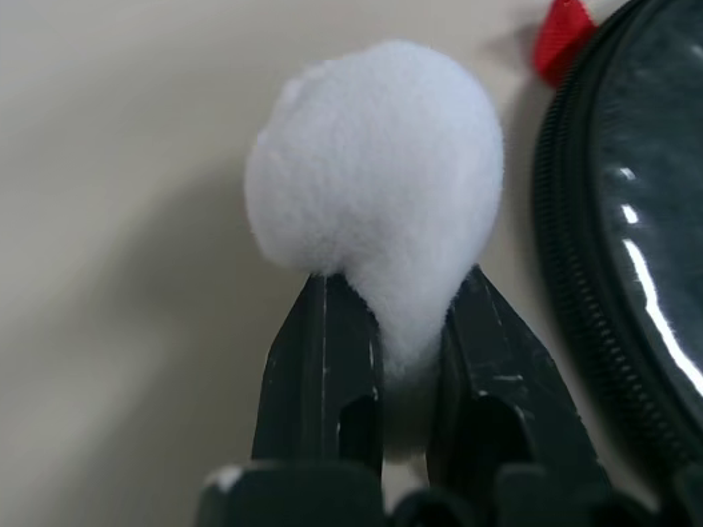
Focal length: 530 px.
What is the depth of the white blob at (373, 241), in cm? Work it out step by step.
Actual span ≈ 3.2 cm
Edge pixels: (246, 202), (468, 270)
Apparent span = √((468 − 246)² + (270 − 202)²) = 232 px
Distance = focal length × actual span / apparent span = 530 × 3.2 / 232 = 7.3 cm
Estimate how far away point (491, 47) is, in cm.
15.4
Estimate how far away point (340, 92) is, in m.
0.071
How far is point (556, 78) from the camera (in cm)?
14.1
